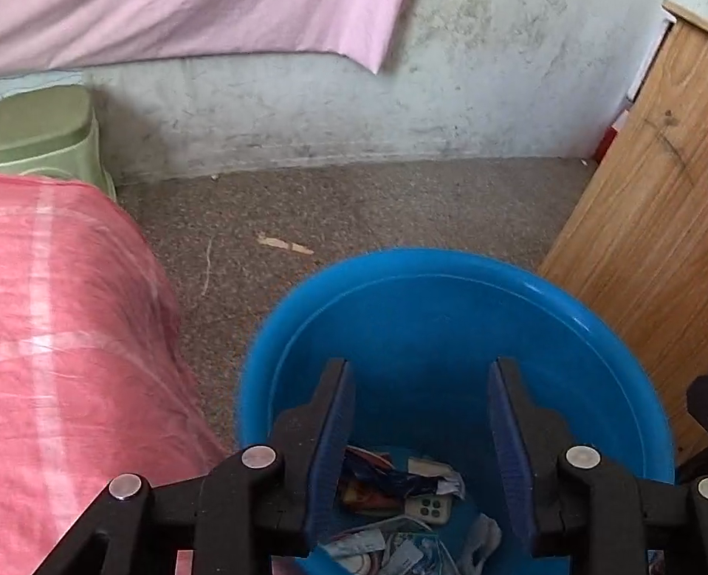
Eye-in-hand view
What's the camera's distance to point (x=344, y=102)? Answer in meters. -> 1.087
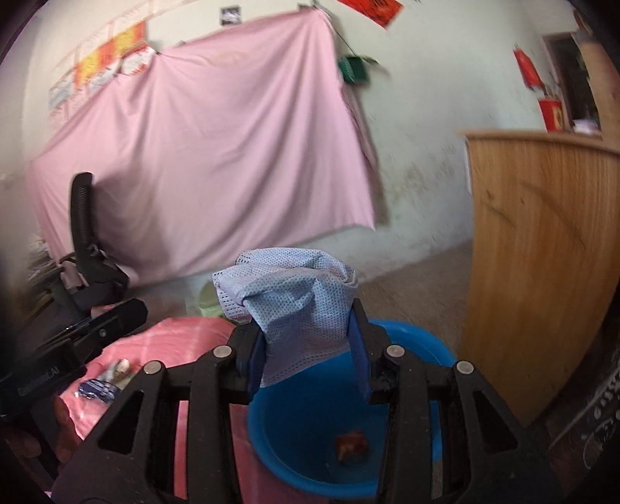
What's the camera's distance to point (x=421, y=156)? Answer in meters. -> 1.076
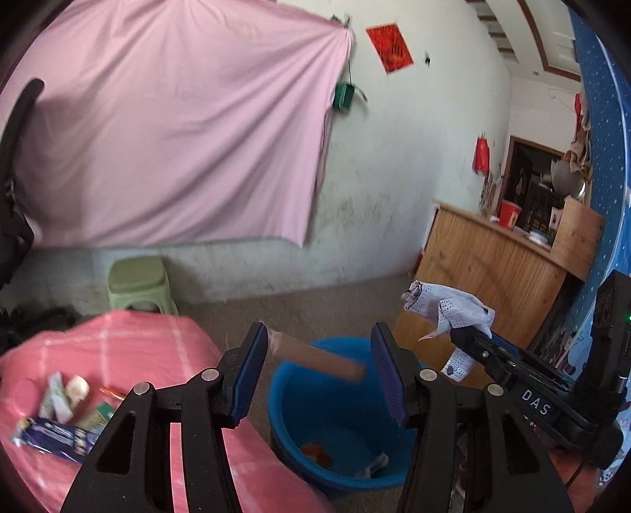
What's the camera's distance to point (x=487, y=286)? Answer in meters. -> 0.480
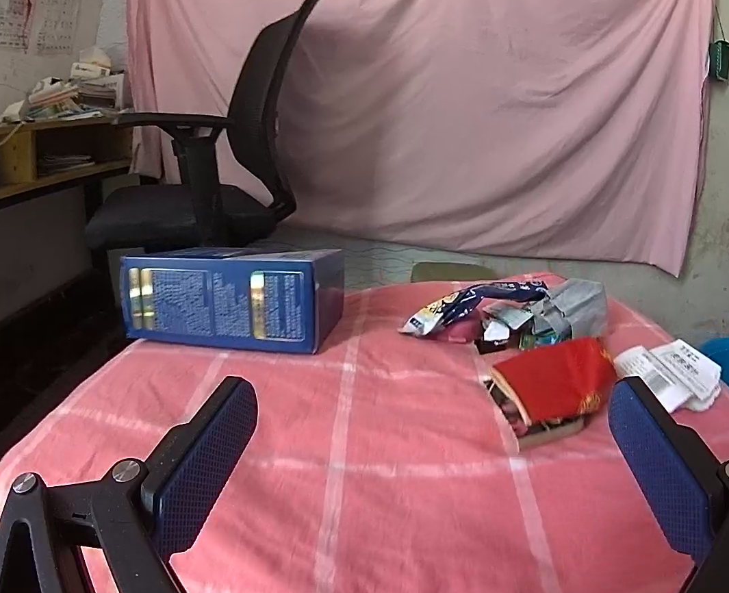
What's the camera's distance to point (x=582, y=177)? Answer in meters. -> 1.046
